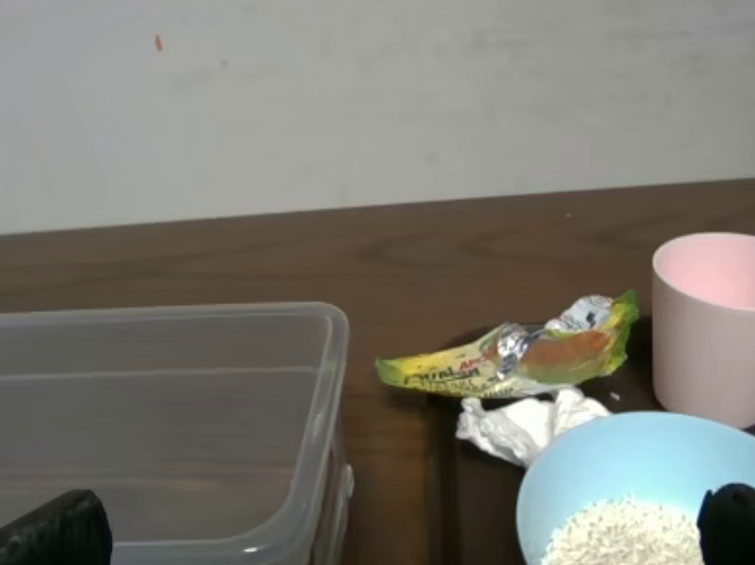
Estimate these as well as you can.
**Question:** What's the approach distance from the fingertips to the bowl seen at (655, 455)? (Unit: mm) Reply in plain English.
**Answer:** That'd be 141 mm.

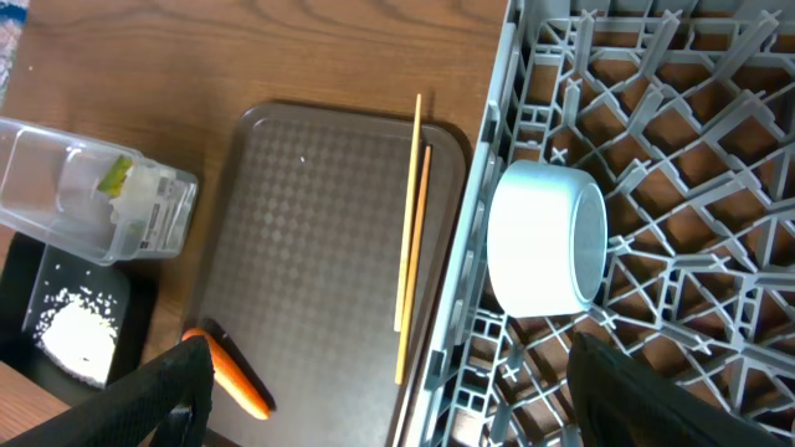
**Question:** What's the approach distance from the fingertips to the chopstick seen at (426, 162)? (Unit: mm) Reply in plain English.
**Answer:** That'd be 328 mm.

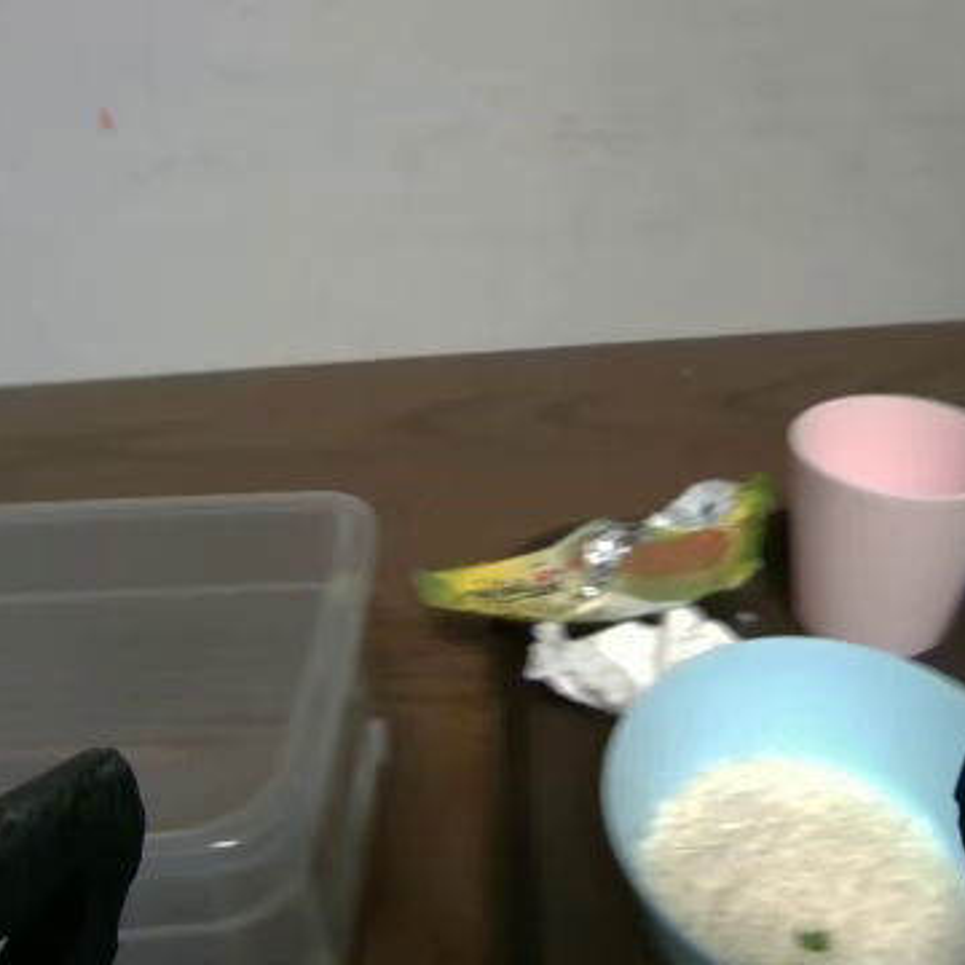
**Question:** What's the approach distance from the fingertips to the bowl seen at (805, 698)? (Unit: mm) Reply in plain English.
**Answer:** That'd be 147 mm.

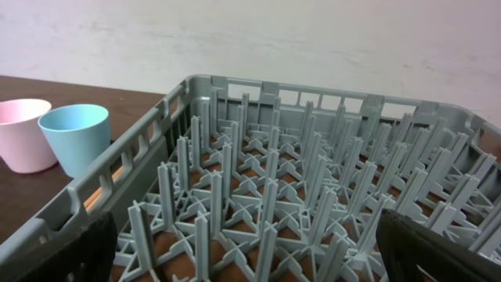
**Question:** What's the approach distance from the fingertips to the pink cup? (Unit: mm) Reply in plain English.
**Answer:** That'd be 213 mm.

